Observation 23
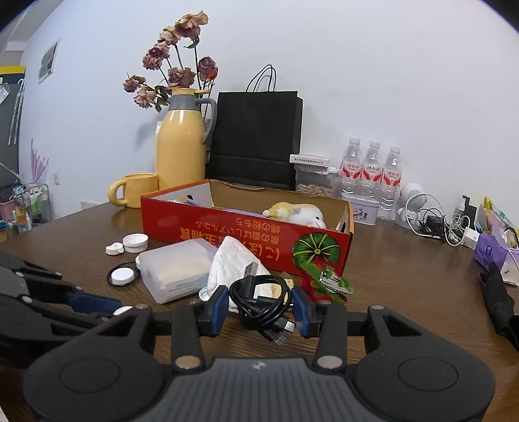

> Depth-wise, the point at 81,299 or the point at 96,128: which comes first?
the point at 81,299
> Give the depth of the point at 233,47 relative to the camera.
66.8 cm
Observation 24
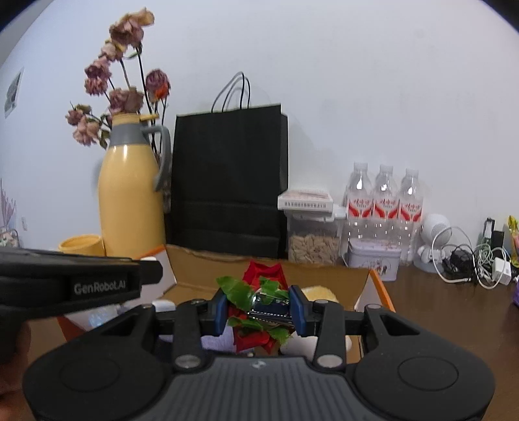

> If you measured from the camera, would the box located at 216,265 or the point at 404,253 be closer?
the box located at 216,265
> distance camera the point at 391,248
41.9 cm
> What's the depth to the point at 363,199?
48.6 cm
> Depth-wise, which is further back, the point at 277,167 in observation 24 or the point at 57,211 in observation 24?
the point at 57,211 in observation 24
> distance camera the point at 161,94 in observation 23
67.7 cm
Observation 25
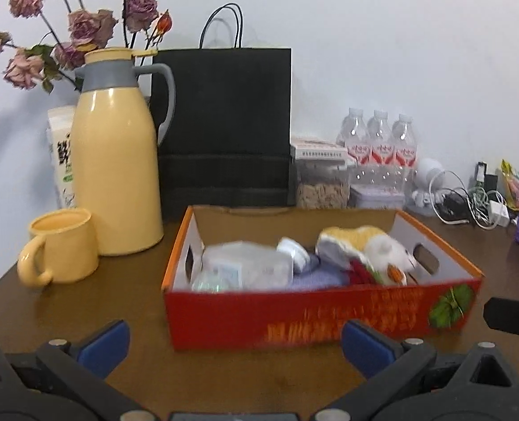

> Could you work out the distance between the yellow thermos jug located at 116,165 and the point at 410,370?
45.4 cm
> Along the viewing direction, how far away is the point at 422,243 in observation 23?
49.9 cm
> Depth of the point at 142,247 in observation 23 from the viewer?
33.3 cm
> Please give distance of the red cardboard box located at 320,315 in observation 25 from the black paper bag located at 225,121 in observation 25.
41.5 cm
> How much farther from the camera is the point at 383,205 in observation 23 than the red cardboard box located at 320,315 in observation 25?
36.2 cm
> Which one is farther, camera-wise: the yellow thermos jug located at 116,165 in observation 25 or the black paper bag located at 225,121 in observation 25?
the black paper bag
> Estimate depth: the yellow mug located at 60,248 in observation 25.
37.5 cm
